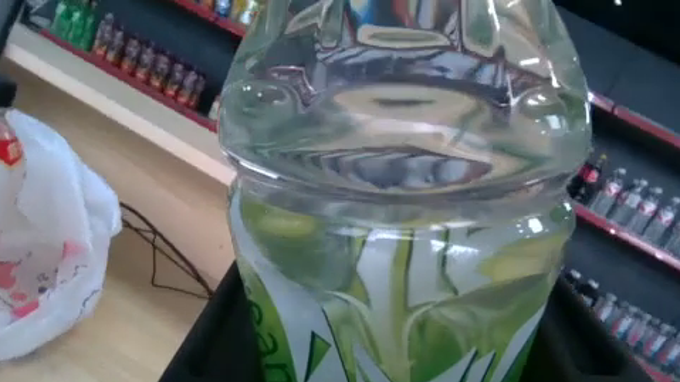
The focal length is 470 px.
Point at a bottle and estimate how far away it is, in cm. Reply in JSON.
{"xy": [657, 227], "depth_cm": 175.1}
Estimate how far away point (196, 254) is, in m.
0.683
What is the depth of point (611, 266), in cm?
194.7
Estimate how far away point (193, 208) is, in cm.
67.2
